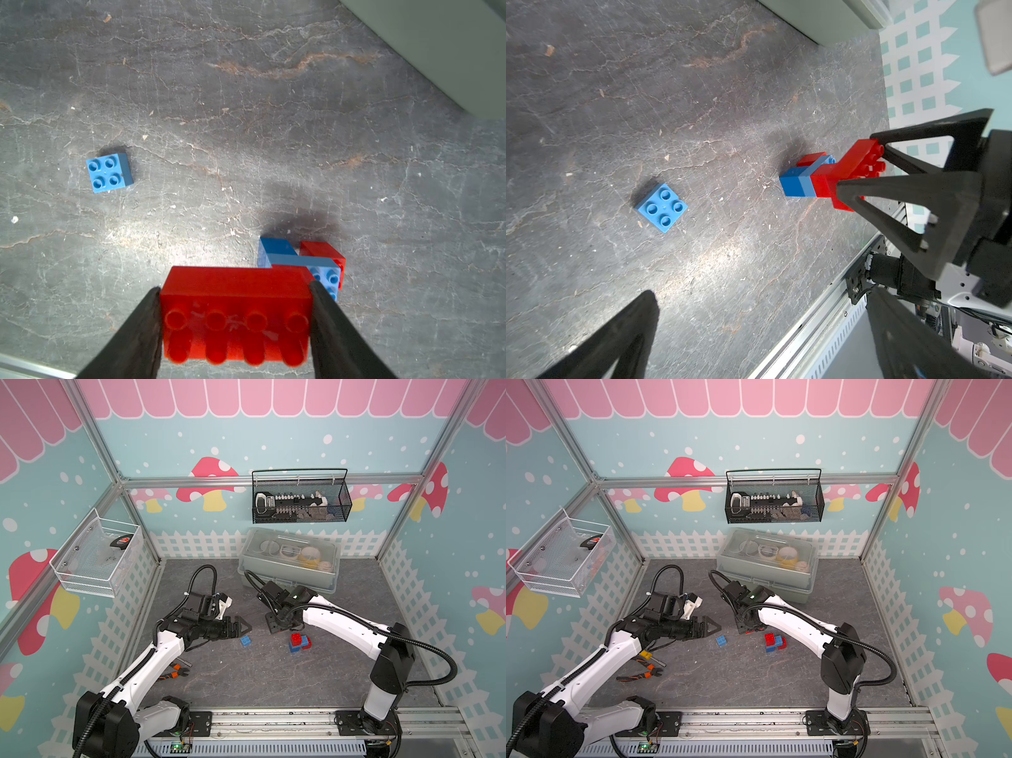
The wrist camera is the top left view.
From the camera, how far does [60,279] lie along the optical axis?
222 mm

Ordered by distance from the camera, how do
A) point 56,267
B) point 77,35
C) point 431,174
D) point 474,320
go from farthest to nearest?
point 474,320 > point 431,174 > point 56,267 > point 77,35

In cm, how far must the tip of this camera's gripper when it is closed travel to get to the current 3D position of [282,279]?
2.4

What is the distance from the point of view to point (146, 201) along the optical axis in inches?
8.79

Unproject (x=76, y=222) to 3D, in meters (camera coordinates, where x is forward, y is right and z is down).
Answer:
(0.216, -0.195, 0.033)

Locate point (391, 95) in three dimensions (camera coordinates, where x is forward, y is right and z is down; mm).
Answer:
(244, 148, -96)

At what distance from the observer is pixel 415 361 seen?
0.989ft

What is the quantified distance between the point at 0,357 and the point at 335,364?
1.252 feet

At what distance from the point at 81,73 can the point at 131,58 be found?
53mm

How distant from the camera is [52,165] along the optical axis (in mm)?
204

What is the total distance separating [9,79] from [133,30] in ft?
0.44

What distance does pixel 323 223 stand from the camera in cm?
25.6

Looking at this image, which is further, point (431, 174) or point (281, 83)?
point (431, 174)

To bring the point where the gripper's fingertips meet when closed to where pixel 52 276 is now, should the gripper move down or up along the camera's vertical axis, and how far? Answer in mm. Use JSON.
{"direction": "down", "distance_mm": 44}

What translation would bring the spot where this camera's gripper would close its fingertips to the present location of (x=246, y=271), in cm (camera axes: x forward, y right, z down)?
(0.4, 0.6, -1.2)

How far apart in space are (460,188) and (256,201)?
239 mm

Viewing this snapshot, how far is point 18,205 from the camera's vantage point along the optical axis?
204mm

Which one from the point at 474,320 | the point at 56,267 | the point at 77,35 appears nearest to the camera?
the point at 77,35

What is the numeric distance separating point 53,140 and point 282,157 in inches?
9.56

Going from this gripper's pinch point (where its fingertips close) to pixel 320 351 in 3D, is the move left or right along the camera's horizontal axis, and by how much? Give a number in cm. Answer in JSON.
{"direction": "right", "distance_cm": 3.5}

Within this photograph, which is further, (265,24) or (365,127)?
(365,127)

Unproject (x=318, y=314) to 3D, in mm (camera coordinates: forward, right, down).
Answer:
(84, 24, 44)

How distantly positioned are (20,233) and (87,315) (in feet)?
0.37

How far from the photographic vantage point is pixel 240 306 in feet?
0.29

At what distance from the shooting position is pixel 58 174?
20.6 cm

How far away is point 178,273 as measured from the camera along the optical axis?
3.75 inches

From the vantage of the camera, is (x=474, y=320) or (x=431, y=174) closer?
(x=431, y=174)
